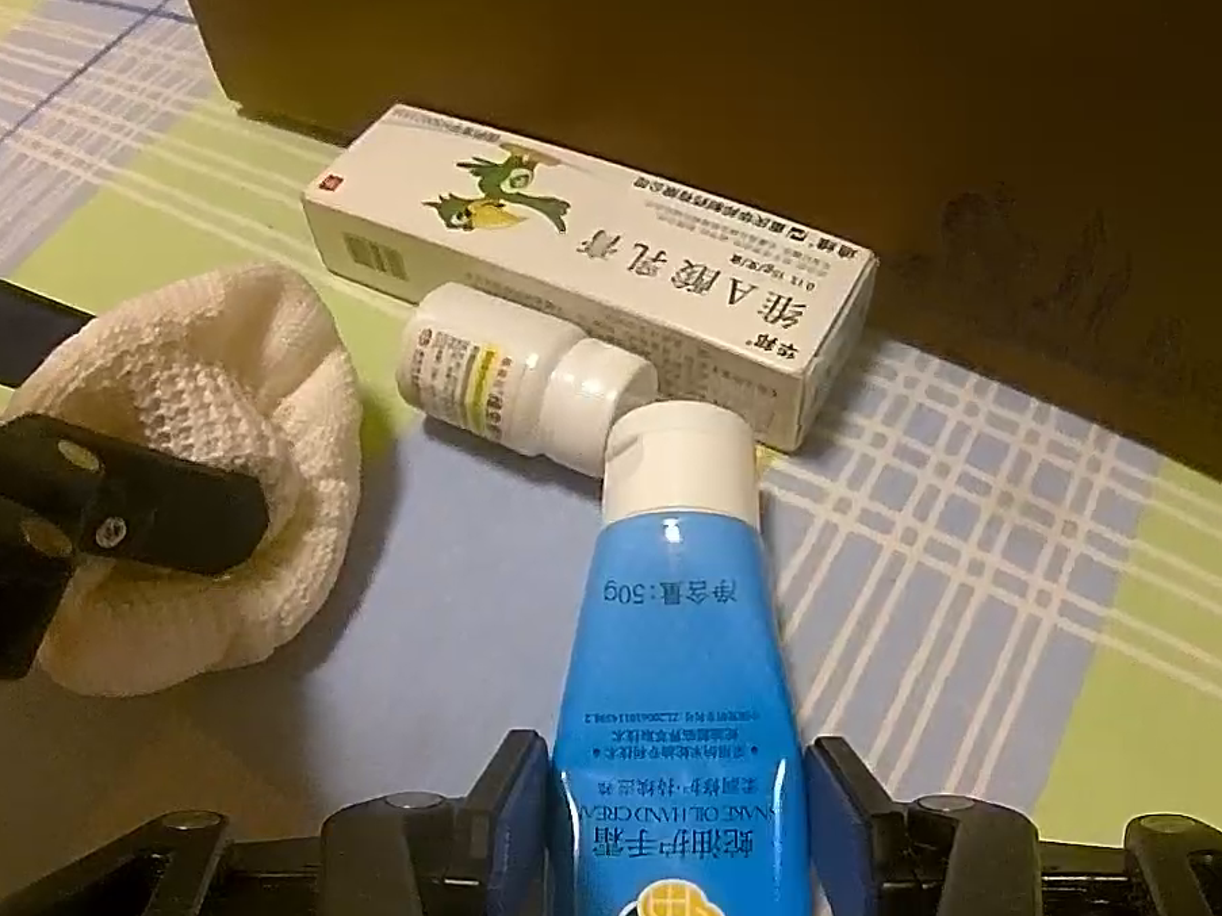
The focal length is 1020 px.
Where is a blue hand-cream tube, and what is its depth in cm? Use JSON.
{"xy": [675, 896], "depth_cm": 12.7}
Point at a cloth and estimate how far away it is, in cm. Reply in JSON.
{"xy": [232, 371], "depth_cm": 16.7}
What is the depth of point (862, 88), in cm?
16.8
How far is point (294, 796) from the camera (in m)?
0.170
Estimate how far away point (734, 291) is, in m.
0.194
